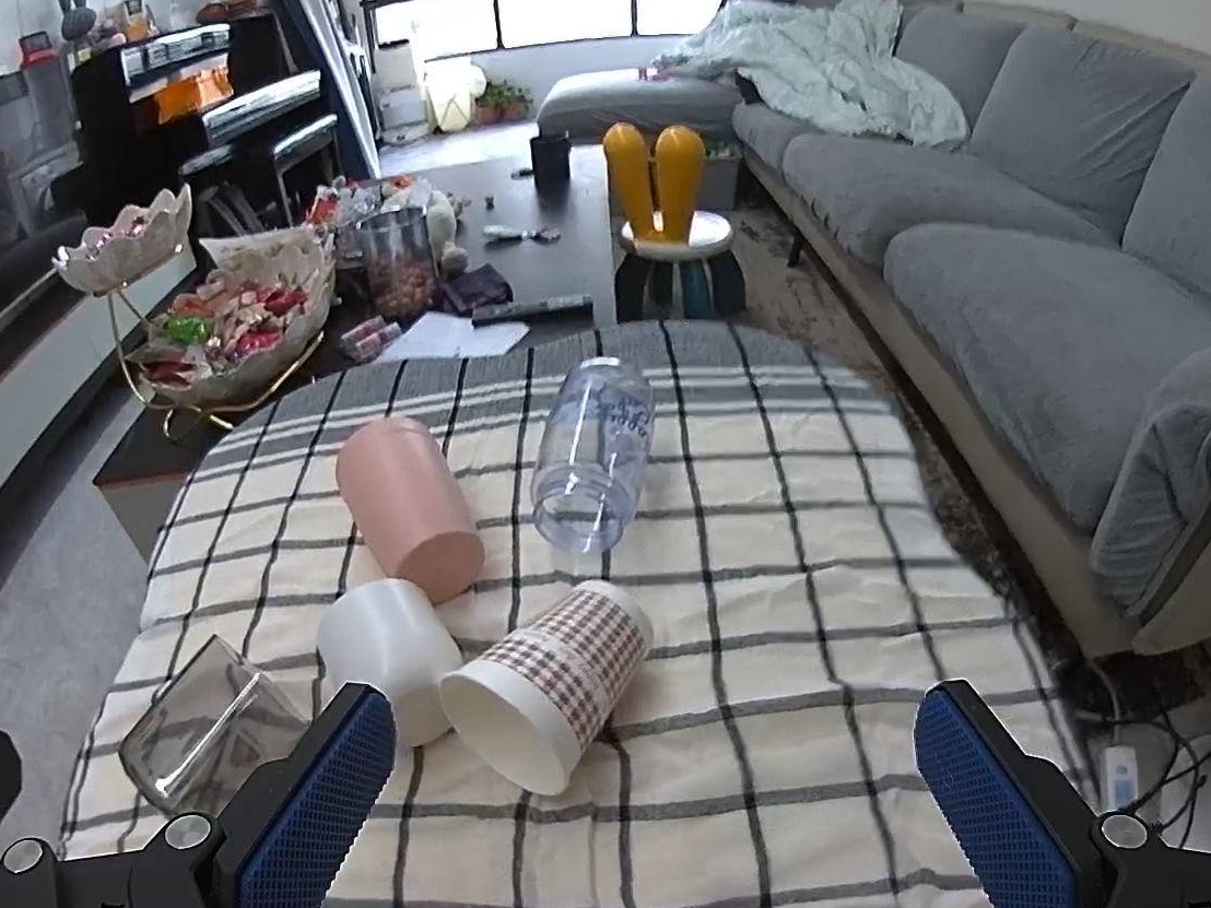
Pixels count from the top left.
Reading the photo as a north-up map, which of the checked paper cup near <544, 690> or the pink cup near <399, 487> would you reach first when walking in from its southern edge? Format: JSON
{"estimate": "the checked paper cup"}
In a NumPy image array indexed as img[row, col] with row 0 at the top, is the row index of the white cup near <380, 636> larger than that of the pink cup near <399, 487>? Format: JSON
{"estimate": "yes"}
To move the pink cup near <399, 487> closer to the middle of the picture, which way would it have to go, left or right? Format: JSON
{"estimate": "right"}
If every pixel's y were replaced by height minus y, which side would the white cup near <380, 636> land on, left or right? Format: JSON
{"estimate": "left"}
